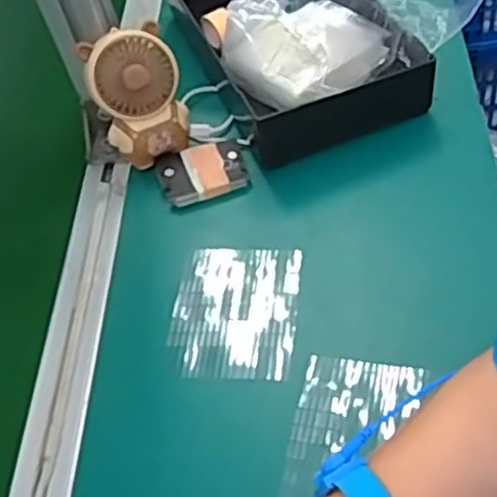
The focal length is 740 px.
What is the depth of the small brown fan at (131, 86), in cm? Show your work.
Opposite edges: (113, 28), (162, 154)
Physical span ≈ 10.7 cm
Span in the image = √((162 - 113)² + (154 - 28)²) = 135 px
Depth = focal length · physical span / span in the image = 740 · 10.7 / 135 = 58.7 cm
